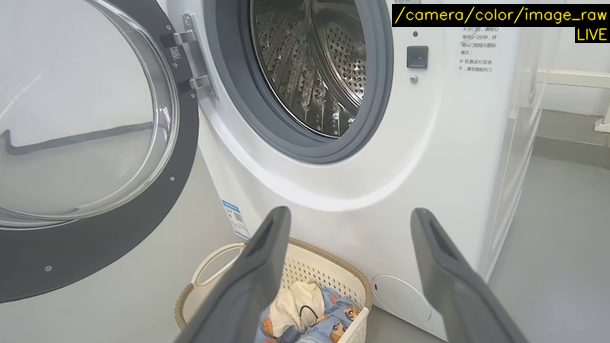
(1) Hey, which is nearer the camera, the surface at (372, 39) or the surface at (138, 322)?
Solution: The surface at (372, 39).
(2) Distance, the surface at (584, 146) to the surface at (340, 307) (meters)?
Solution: ~0.902 m.
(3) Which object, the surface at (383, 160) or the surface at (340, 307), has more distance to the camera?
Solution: The surface at (340, 307).
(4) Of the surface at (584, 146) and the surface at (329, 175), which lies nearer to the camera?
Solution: The surface at (329, 175).
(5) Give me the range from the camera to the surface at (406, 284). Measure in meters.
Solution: ~0.461 m.
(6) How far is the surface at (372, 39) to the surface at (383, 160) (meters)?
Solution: ~0.146 m.
